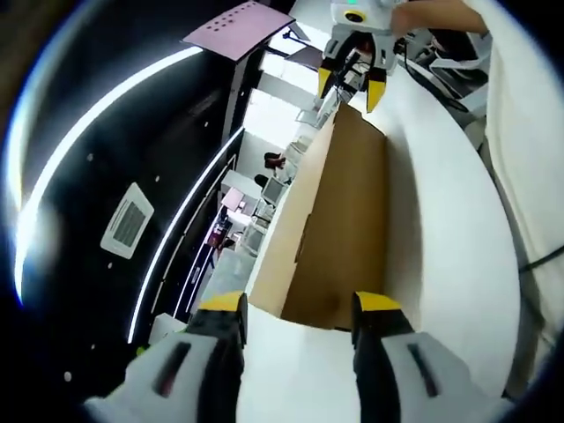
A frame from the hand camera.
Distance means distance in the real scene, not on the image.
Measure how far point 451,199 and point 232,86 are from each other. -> Approx. 467.8 centimeters
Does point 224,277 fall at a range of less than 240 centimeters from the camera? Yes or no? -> Yes
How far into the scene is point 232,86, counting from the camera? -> Approx. 338.6 centimeters
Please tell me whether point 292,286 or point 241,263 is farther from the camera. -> Point 241,263
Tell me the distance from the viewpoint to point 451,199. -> Approx. 11.8 centimeters
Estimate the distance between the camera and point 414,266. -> Approx. 13.3 centimeters
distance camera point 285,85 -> Approx. 415.4 centimeters
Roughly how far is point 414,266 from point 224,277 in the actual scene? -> Approx. 120.1 centimeters
